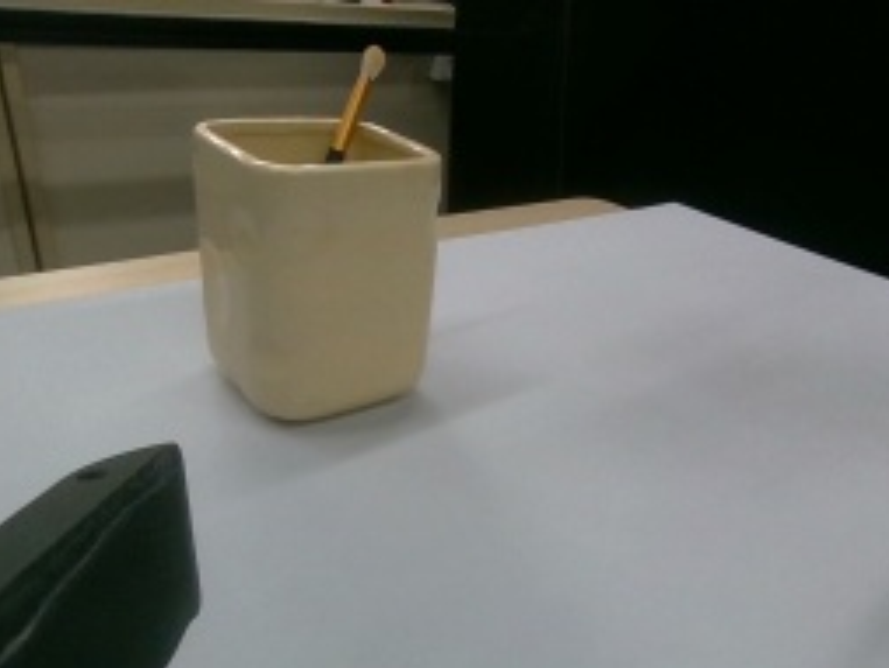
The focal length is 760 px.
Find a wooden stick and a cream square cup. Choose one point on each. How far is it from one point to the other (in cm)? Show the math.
Wooden stick: at (355, 103), depth ≈ 33.3 cm
Cream square cup: at (316, 264), depth ≈ 27.9 cm
Offset across the image ≈ 8.2 cm
Depth offset = 33.3 - 27.9 = 5.4 cm
Straight-line distance = √(offset across the image² + depth offset²) = √(8.2² + 5.4²) = 9.8 cm
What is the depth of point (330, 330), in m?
0.297
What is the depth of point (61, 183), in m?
1.347
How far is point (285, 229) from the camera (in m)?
0.269
